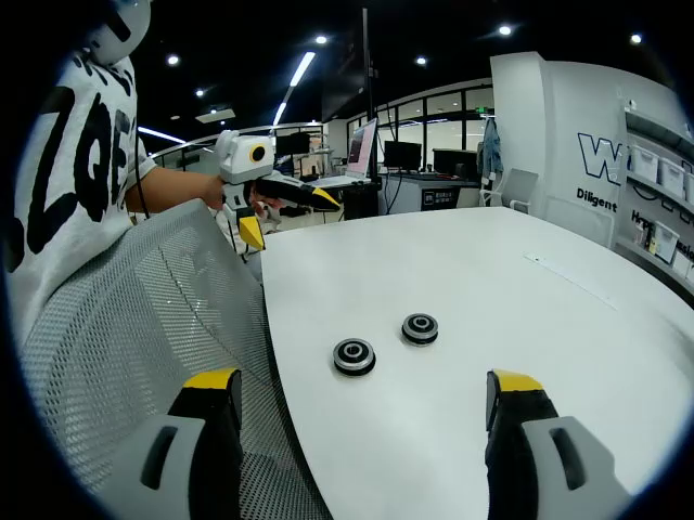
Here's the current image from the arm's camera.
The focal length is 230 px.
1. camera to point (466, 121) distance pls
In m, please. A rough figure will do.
2.42 metres.
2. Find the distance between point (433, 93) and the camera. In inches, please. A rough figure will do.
106 inches.
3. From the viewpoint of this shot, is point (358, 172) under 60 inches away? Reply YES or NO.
YES.
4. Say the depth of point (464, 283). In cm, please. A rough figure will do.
38 centimetres.
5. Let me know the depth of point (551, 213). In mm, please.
1460 millimetres.
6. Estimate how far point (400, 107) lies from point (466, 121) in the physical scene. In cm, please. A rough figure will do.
142 centimetres.
